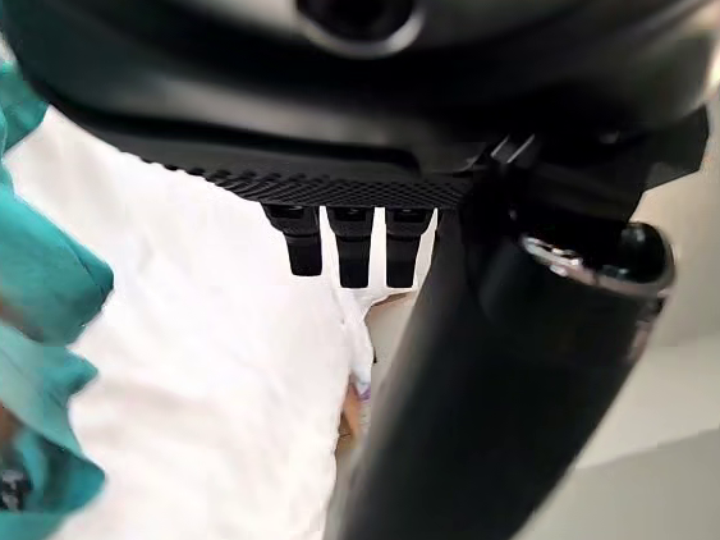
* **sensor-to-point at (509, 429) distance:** 7.7 cm
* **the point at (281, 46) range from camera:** 5.2 cm
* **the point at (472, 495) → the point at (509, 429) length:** 2.1 cm
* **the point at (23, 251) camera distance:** 20.7 cm
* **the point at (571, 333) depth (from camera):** 6.5 cm
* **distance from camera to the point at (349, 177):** 7.5 cm
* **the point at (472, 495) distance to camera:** 8.5 cm
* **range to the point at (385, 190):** 8.0 cm
